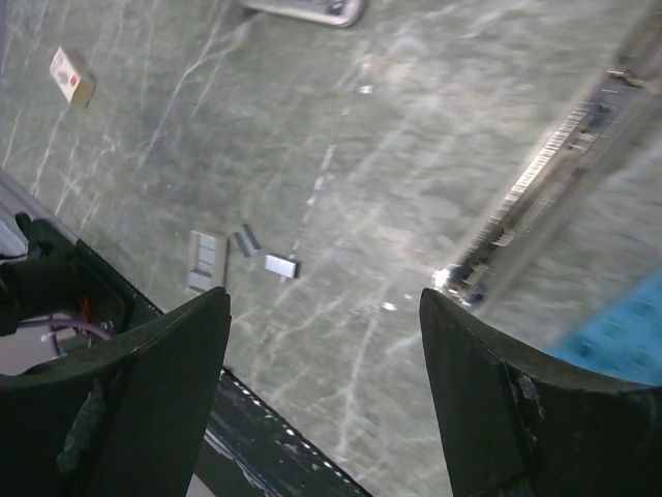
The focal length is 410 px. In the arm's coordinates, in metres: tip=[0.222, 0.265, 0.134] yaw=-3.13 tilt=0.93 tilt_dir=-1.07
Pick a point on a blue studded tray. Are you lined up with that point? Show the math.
Blue studded tray: at (617, 344)
Spot straight below the gripper: (436, 260)
Error right in the picture ≈ 0.095 m
Error up in the picture ≈ -0.033 m
Picture right, in the arm's axes = (cos(yaw), sin(yaw)) = (cos(-3.13), sin(-3.13)) = (-1.000, -0.012)
Picture up, in the arm's axes = (-sin(yaw), cos(yaw)) = (0.012, -1.000)
Move = error right × picture right + error up × picture up = 0.095 × (-1.000, -0.012) + (-0.033) × (0.012, -1.000) = (-0.095, 0.032) m
Goal = tip + move = (0.222, 0.265) + (-0.095, 0.032) = (0.127, 0.297) m
Distance to move = √((-0.095)² + 0.032²) = 0.100 m
Lined up (within 0.02 m)? 0.100 ≥ 0.02, so no
